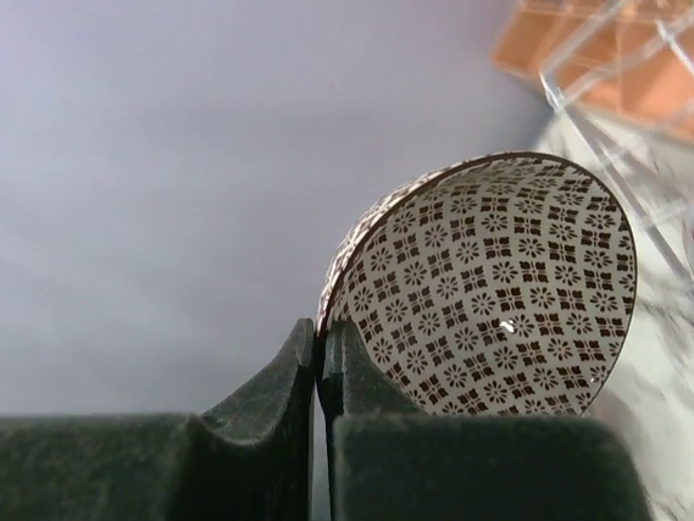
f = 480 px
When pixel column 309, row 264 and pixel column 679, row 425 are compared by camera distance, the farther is pixel column 309, row 264.
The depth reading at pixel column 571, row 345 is 19.3 centimeters.
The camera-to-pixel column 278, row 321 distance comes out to 66.3 centimeters.
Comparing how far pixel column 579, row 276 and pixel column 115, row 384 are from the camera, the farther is pixel column 115, row 384.
